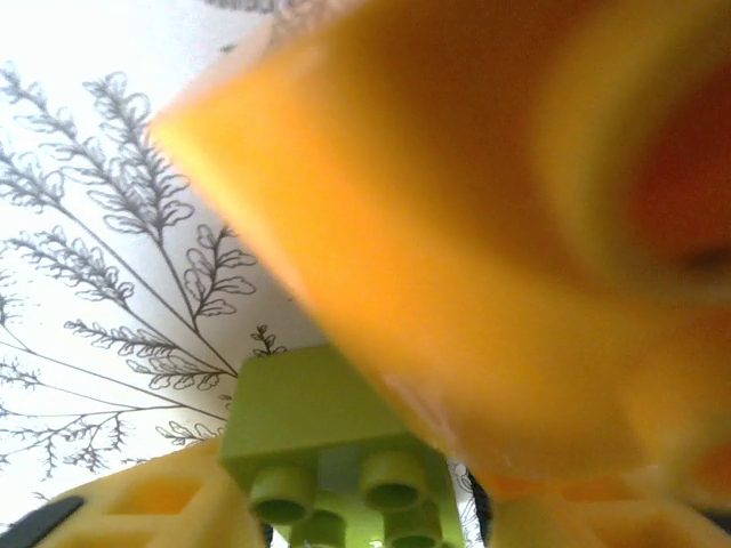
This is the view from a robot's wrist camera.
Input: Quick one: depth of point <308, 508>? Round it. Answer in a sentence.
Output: It's 6 cm away.
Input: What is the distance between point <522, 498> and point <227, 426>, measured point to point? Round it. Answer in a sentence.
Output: I get 4 cm.
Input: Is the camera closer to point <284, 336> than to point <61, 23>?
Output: no
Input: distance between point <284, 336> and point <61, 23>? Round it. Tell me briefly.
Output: Roughly 5 cm.
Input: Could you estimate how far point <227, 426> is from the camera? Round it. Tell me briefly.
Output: 7 cm, roughly.
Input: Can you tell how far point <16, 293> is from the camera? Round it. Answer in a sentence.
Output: The depth is 7 cm.
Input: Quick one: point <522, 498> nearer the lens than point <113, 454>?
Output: yes
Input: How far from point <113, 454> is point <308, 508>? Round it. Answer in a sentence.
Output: They're about 6 cm apart.
